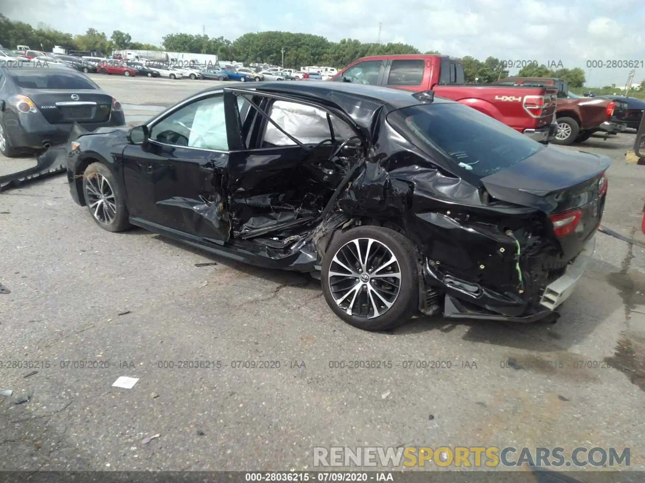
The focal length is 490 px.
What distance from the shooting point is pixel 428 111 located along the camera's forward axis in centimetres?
388

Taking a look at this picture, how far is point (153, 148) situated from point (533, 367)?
3805 mm

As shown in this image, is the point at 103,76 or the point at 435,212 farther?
the point at 103,76

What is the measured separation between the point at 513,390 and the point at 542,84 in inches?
558

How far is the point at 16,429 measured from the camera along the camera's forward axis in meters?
2.60

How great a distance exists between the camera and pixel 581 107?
504 inches

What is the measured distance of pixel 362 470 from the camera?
243 centimetres

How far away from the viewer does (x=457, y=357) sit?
132 inches

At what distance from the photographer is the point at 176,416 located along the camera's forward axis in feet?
8.94

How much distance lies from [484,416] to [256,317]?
1.80 metres

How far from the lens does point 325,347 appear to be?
3426mm

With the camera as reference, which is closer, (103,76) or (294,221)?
(294,221)

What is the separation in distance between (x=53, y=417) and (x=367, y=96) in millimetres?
2997

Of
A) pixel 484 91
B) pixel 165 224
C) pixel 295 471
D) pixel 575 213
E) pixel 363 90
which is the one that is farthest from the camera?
pixel 484 91

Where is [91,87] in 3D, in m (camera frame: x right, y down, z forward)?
(-4.41, -2.94, 9.29)

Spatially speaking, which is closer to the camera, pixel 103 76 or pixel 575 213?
pixel 575 213

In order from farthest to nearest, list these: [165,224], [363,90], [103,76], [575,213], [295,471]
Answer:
[103,76], [165,224], [363,90], [575,213], [295,471]

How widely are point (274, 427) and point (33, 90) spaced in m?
8.20

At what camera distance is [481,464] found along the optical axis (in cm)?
248

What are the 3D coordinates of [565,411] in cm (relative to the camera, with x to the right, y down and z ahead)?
(142, 100, 285)

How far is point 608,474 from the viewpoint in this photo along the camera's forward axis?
2.42 meters

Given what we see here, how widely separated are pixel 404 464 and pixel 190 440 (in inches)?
44.0

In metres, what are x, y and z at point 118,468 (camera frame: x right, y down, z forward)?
(-0.99, 1.11, 2.37)
